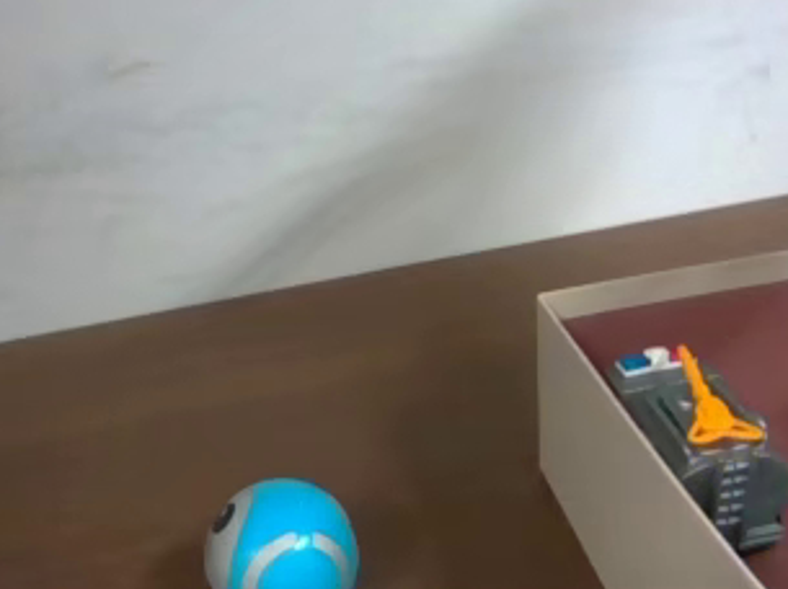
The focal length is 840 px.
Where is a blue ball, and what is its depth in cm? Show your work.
Location: (280, 536)
Edges: (207, 555), (357, 555)
Span in pixels = 357 - 207 = 150 px
True span ~ 5.5 cm
Distance = focal length * true span / span in pixels = 840 * 5.5 / 150 = 30.8 cm
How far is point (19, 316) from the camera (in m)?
0.613
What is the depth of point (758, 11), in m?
0.590
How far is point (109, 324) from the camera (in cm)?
61.8
